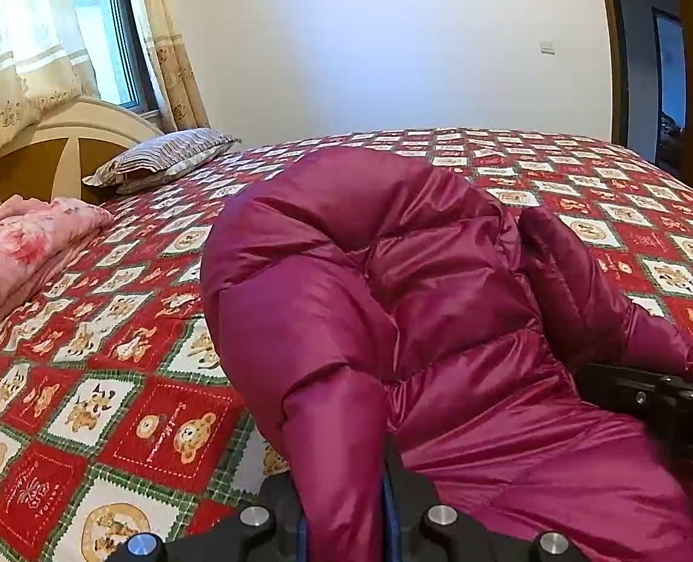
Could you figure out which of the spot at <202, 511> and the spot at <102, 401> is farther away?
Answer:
spot at <102, 401>
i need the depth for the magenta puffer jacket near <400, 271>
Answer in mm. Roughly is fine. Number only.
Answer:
155
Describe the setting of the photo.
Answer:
It is a bedroom with a large bed, a pale wall and a curtained window.
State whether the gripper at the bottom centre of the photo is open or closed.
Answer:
Partly open, with fabric between its jaws
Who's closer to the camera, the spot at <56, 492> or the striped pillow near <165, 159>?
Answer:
spot at <56, 492>
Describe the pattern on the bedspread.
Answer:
It has a patchwork of red and white squares with green borders, many showing teddy bears.
